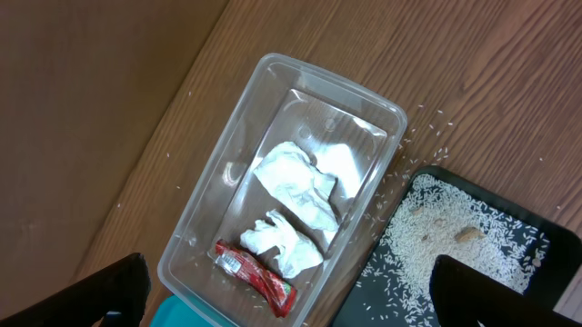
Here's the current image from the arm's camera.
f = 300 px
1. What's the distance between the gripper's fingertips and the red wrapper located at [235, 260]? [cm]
It measures 35.3 cm.
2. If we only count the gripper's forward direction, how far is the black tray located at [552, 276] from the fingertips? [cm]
17.7 cm along the approach axis.
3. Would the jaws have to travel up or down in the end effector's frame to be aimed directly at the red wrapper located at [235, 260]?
To aim directly at the red wrapper located at [235, 260], the end effector must shift, in its own frame, down.
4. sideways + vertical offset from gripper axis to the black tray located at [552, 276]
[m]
To line the gripper up with the black tray located at [552, 276] in its own frame, it should move 0.296 m right and 0.183 m down.
